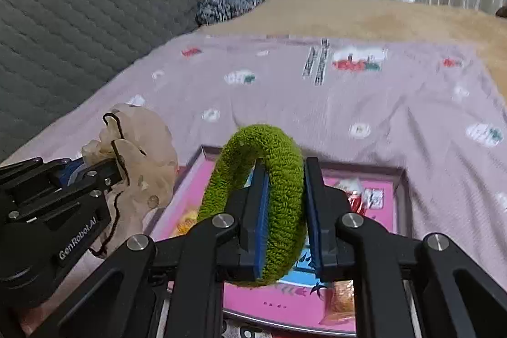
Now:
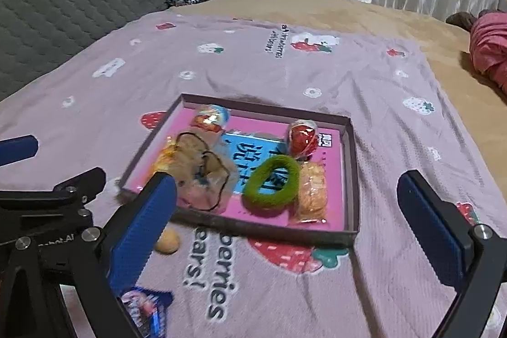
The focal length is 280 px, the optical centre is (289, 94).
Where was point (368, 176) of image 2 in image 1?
hidden
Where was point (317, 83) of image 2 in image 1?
[365, 115]
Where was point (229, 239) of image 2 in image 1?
[251, 334]
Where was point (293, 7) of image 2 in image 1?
[333, 15]
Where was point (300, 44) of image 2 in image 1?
[343, 63]
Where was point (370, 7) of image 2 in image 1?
[417, 8]
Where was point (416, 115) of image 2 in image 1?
[482, 149]
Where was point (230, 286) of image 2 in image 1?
out of view
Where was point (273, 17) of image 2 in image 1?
[312, 31]
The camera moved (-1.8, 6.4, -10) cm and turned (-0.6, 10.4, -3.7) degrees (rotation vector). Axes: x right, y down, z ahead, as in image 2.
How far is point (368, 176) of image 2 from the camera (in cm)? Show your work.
Match in image 1: hidden, so can't triangulate
Depth by eye ≈ 39.4 cm
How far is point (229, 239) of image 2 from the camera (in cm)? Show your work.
Match in image 1: (251, 334)
Lens distortion: too large to triangulate
Depth by eye ≈ 29.5 cm
